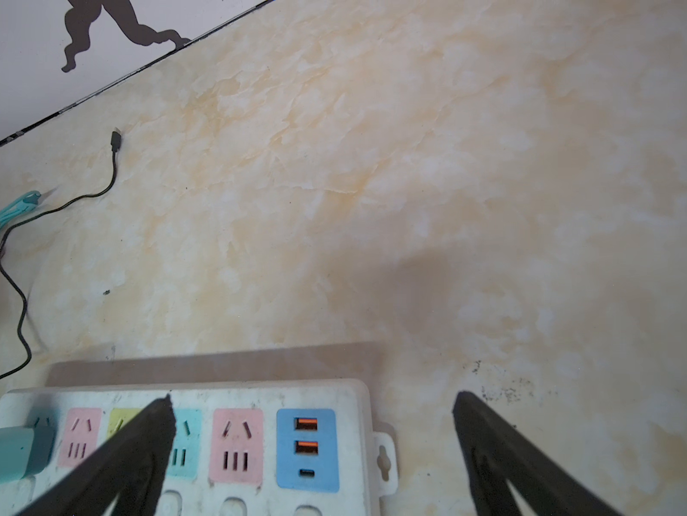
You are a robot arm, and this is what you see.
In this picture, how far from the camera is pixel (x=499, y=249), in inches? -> 7.4
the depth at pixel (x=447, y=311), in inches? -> 7.3
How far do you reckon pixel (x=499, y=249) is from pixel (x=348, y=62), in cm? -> 20.4
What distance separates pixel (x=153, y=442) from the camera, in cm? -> 7.9
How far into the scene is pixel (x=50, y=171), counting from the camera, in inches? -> 13.5
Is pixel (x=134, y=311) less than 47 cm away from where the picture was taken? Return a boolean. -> True
